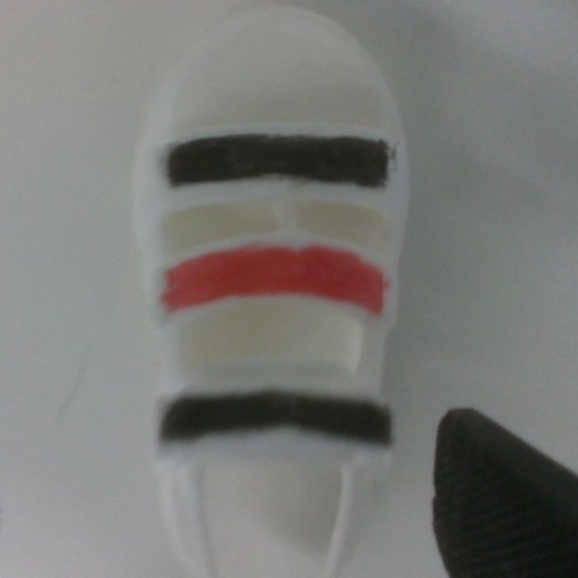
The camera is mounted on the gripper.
Query: In the picture from the camera on the wrist, what's the up/down difference between the shoe at x=273, y=275 and the gripper's direction line?
A) up: 3 cm B) down: 3 cm
Result: A)
